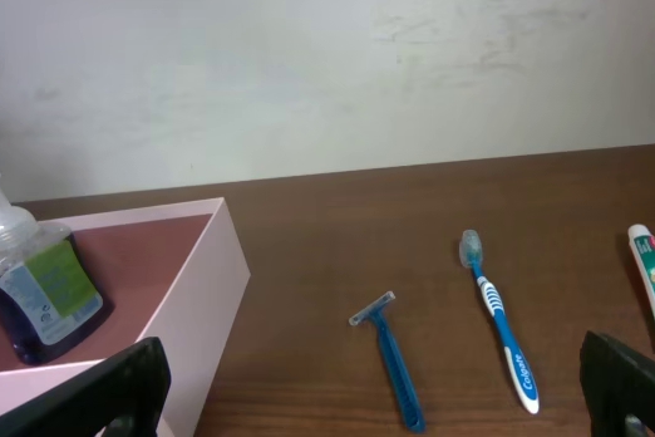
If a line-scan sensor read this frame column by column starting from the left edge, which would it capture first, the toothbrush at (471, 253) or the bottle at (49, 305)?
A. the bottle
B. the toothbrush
A
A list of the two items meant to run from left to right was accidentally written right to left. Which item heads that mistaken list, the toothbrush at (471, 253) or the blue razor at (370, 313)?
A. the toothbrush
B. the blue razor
A
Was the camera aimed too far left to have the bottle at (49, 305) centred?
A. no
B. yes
A
